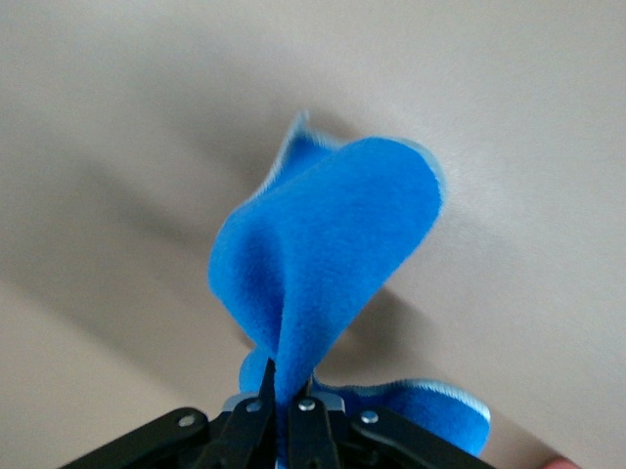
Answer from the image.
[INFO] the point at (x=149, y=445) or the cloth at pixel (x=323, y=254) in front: the point at (x=149, y=445)
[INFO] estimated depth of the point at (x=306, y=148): 24.6 centimeters
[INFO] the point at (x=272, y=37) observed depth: 23.7 centimeters
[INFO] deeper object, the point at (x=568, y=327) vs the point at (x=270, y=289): the point at (x=568, y=327)
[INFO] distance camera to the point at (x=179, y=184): 26.7 centimeters
